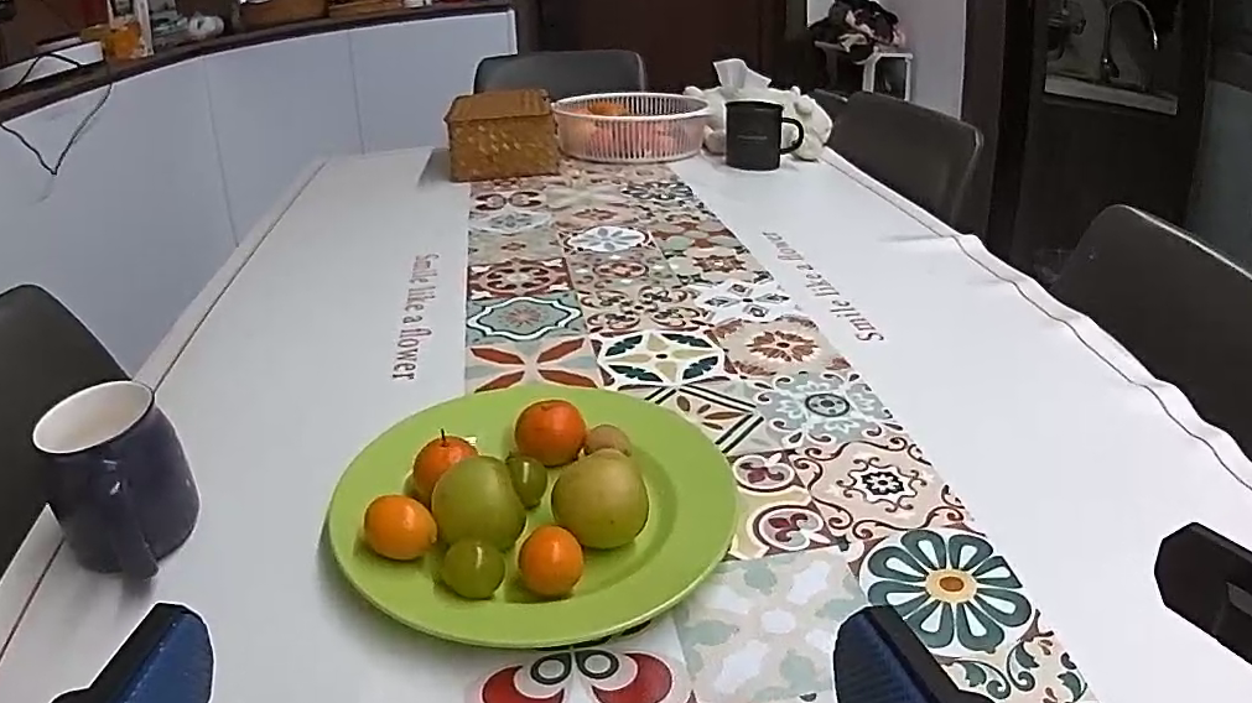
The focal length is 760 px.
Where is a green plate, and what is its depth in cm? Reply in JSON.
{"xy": [630, 584], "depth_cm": 35.2}
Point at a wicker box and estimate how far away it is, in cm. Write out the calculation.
Location: (500, 133)
Edges: (448, 138), (554, 130)
Size in the image = √((554 − 448)² + (138 − 130)²) = 106 px
Real size ≈ 15.2 cm
Depth = focal length × real size / size in the image = 760 × 15.2 / 106 = 109.0 cm
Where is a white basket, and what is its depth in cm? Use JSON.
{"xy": [658, 126], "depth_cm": 107.3}
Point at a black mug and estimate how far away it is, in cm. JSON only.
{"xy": [114, 468], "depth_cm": 36.1}
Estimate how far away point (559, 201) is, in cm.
95.0
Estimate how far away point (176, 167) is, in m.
1.685
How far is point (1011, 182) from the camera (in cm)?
181.7
